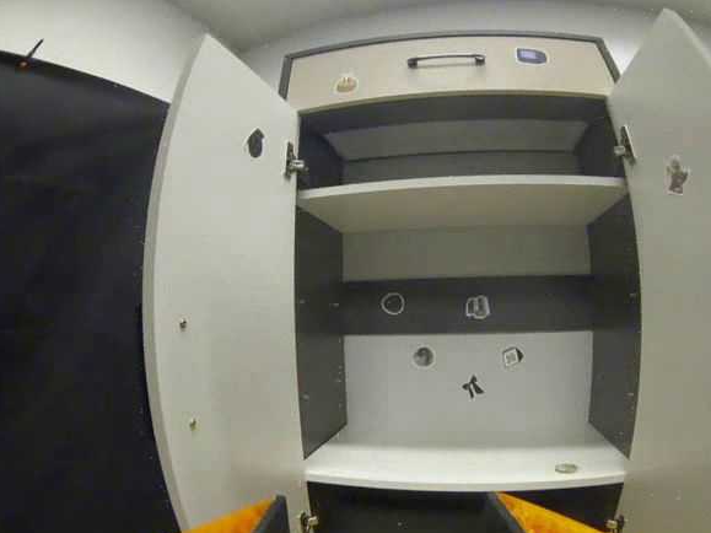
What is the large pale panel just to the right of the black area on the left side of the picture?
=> It is an open cabinet door.
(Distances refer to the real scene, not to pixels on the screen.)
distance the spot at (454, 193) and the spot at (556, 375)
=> 16.6 inches
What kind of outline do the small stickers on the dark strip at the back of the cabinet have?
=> A thin white outline
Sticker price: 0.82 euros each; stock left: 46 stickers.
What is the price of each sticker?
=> 0.82 euros
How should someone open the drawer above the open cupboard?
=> Grip the handle at its front and pull it gently straight out.
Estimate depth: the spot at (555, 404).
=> 24.3 inches
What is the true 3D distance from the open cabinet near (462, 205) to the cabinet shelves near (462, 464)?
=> 17.2 inches
